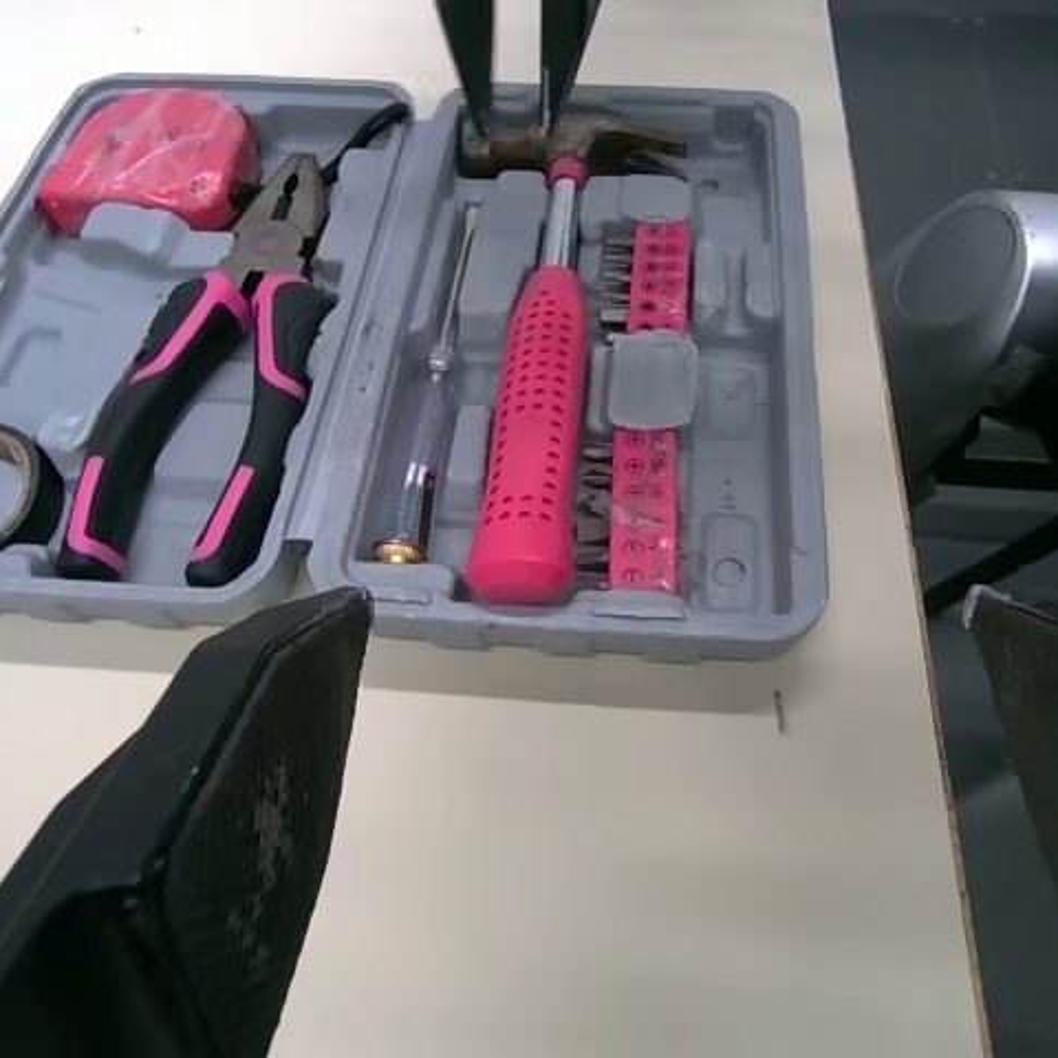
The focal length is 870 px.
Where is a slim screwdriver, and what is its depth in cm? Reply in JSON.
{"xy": [426, 422], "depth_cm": 22.6}
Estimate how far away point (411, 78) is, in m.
0.330
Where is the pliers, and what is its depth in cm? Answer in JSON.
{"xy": [263, 397], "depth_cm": 22.6}
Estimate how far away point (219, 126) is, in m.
0.281
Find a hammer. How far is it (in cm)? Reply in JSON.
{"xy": [530, 422], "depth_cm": 22.1}
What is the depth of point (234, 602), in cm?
19.6
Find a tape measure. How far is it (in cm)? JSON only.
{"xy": [157, 137], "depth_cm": 27.8}
